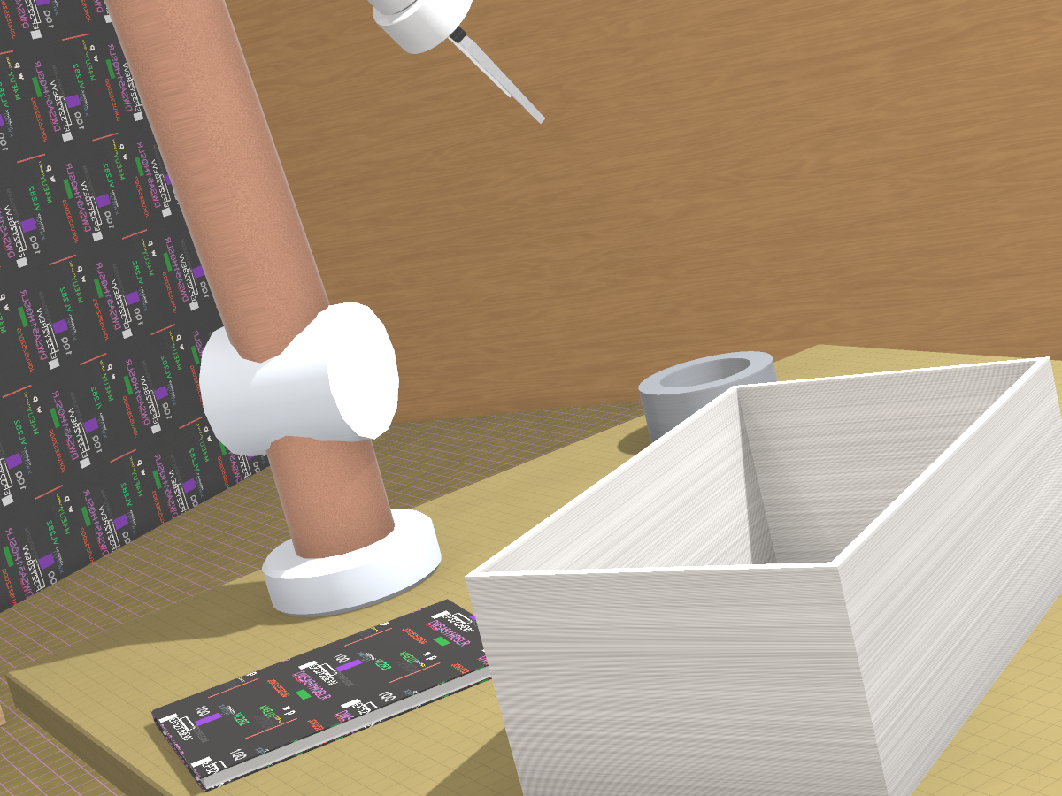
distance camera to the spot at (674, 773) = 87 cm
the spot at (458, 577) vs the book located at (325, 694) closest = the book located at (325, 694)
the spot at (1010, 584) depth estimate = 95 cm
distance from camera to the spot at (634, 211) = 475 cm
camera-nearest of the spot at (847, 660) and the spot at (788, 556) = the spot at (847, 660)
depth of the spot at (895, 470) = 109 cm
